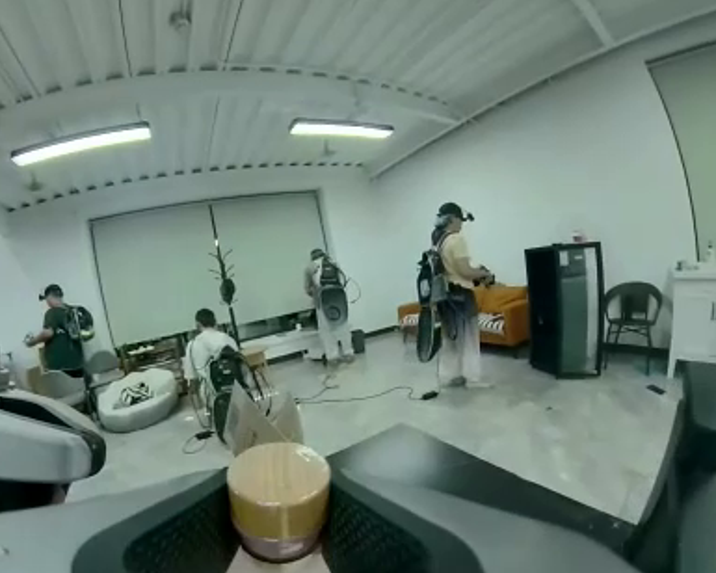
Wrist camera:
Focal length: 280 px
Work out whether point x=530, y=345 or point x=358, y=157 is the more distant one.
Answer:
point x=358, y=157
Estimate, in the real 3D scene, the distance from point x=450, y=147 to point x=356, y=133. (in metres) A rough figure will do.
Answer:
1.5
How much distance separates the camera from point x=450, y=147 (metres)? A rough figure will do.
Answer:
3.7
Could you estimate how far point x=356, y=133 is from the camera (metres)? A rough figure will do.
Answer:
2.9
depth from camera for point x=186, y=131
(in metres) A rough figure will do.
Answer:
2.5
